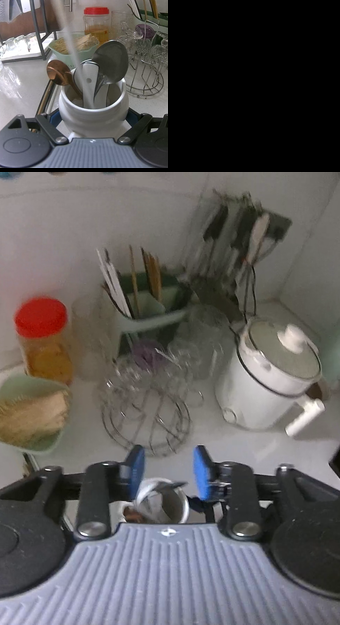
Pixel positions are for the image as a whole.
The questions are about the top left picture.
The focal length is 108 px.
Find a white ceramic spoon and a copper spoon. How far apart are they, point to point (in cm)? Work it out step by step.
White ceramic spoon: at (90, 78), depth ≈ 9.7 cm
Copper spoon: at (59, 72), depth ≈ 9.2 cm
Offset in the image plane ≈ 2.8 cm
Depth offset = 9.7 - 9.2 = 0.5 cm
Total distance = √(offset in the image plane² + depth offset²) = √(2.8² + 0.5²) = 2.8 cm
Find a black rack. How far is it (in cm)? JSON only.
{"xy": [36, 29], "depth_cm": 28.3}
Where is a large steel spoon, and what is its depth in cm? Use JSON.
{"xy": [110, 62], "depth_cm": 9.2}
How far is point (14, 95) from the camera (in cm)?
25.3
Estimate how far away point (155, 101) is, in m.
0.239
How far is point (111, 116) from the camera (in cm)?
8.3
